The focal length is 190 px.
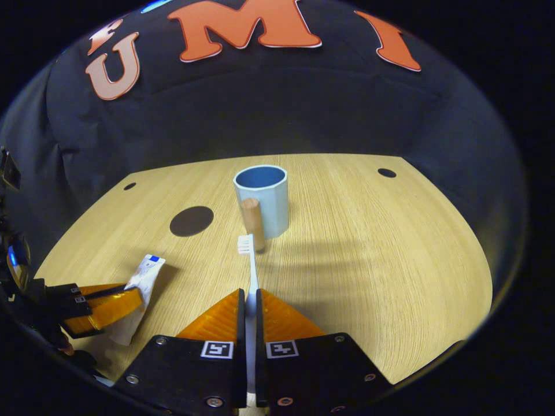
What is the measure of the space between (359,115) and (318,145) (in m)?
0.177

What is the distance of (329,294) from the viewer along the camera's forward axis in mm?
202

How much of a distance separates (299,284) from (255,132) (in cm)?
48.9

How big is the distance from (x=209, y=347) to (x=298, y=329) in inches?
1.98

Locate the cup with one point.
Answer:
(262,199)

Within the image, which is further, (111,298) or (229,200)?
(229,200)

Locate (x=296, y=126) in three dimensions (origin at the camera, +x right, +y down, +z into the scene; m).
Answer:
(0.064, -0.272, 0.503)

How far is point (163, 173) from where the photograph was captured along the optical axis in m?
0.581

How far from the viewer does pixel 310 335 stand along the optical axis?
76mm

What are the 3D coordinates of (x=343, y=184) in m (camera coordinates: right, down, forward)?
(0.155, -0.062, 0.413)

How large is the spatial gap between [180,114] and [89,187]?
57.5 centimetres

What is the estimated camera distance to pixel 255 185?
0.298 metres

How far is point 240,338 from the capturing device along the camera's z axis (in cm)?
7.2

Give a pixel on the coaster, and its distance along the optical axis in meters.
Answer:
(191,221), 0.334 meters

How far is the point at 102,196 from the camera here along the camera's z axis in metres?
0.558

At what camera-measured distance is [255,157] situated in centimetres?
59.1

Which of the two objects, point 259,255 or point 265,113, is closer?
point 259,255

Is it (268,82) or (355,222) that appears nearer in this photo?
(355,222)

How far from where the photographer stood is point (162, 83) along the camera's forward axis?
349mm

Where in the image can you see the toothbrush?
(251, 263)
